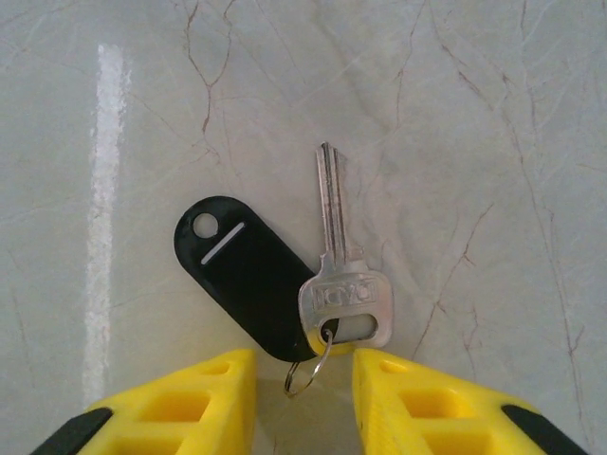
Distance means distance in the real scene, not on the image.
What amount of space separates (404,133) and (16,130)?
3.87 inches

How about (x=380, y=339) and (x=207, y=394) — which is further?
(x=380, y=339)

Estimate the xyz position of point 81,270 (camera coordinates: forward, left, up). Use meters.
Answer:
(0.092, 0.054, -0.010)

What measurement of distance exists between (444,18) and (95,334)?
4.82 inches

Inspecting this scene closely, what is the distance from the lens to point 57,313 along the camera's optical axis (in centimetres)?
9.1

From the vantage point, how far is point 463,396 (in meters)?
0.066

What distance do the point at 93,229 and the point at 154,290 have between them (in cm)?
2.1

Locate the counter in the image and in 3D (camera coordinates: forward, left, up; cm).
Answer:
[474,142], at (9.9, -4.7, 2.3)

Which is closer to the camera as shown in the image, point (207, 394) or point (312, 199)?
point (207, 394)

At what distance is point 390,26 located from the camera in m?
0.098

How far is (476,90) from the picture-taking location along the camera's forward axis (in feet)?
0.326

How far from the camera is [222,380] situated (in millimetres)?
74

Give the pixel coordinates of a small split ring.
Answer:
(305, 375)

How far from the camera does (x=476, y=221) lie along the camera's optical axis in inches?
3.88

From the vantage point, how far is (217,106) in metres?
0.095

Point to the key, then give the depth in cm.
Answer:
(337, 284), 9.6 cm

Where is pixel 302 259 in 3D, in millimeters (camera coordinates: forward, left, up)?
(96, -1, -8)

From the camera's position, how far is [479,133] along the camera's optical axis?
9.9 cm

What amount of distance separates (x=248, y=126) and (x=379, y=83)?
0.120 ft
